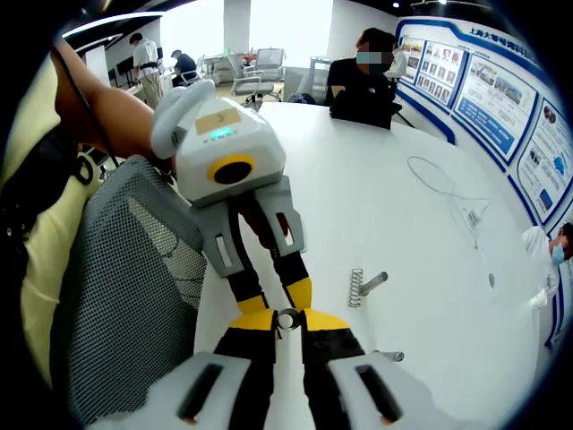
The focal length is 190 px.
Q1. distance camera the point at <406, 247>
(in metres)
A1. Approximately 0.275 m

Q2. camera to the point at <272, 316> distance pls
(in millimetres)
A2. Approximately 93 mm

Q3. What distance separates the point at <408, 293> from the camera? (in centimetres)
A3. Approximately 22.8 cm

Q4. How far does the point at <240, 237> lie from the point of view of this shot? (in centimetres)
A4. Approximately 15.8 cm

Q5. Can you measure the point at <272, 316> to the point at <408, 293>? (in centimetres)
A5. Approximately 23.8 cm

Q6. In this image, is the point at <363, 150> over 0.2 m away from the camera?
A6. Yes

